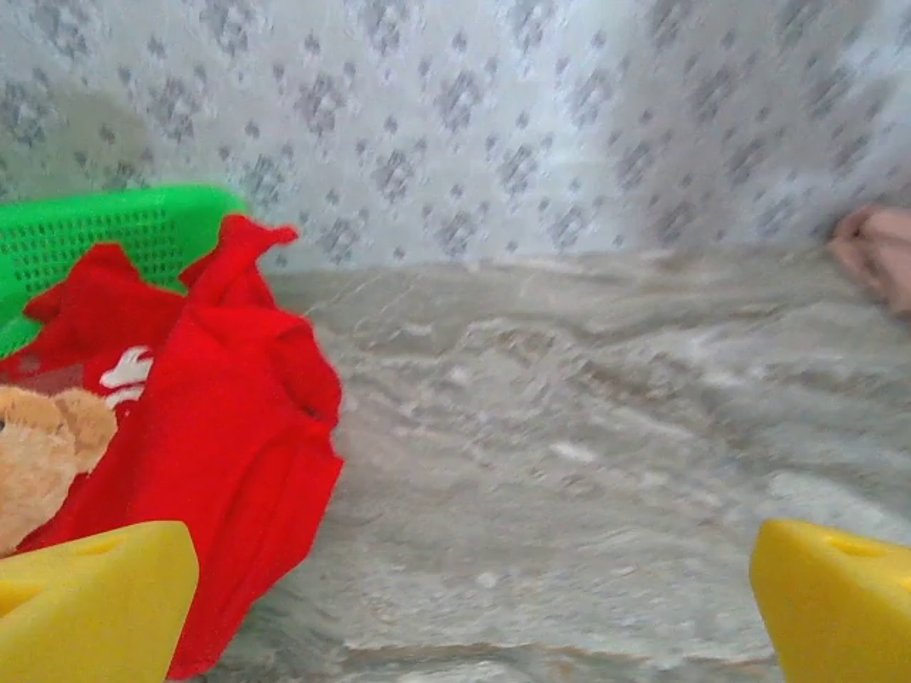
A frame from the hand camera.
| fingertip-to-red shirt near x=214, y=427 lateral offset | 11.8 centimetres left |
| forward fingertip travel left to the red shirt near x=214, y=427 | 14.5 centimetres |
